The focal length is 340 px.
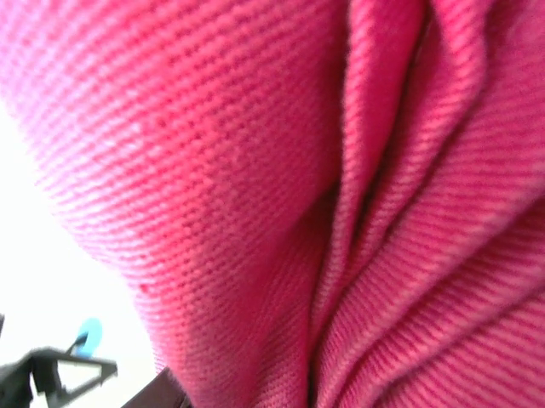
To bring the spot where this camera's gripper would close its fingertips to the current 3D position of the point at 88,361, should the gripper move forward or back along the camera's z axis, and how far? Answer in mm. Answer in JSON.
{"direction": "forward", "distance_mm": 243}

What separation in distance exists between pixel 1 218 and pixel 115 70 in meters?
0.808

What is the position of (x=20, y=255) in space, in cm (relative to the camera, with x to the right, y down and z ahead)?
(-51.9, 10.2, 67.3)

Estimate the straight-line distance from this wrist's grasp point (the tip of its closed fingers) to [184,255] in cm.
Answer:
4.8

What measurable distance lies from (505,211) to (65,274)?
82.8 cm

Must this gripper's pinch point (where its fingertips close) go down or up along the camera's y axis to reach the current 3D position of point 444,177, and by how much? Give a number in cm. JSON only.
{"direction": "up", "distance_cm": 4.1}

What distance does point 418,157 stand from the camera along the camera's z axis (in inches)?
2.65

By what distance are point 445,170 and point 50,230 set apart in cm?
81.9

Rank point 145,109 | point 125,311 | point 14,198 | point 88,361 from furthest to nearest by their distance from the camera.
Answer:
point 125,311, point 14,198, point 88,361, point 145,109

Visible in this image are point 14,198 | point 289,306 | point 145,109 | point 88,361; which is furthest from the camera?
point 14,198

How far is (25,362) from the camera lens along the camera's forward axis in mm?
314

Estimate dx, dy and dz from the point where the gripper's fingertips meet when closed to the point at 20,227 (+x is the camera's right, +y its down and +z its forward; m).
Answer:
(-0.524, 0.011, 0.582)

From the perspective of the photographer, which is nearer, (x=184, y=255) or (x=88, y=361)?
(x=184, y=255)

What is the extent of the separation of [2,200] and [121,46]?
811 mm

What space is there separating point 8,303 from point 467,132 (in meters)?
0.845

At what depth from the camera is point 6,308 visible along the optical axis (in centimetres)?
65.4

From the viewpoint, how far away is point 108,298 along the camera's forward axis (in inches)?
29.31

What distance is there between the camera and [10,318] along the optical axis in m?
0.655

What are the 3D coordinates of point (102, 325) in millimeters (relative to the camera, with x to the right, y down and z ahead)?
(-383, 267, 733)

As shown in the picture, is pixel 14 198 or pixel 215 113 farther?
pixel 14 198

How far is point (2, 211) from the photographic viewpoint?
0.664 metres

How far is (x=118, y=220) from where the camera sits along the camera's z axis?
2.24 inches

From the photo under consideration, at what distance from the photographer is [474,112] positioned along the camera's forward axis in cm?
6.5

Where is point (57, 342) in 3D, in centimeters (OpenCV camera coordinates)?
(-45.6, 28.8, 69.0)

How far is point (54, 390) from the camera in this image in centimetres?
32.6

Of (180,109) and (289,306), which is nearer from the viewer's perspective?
(180,109)

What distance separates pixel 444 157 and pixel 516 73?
1.9cm
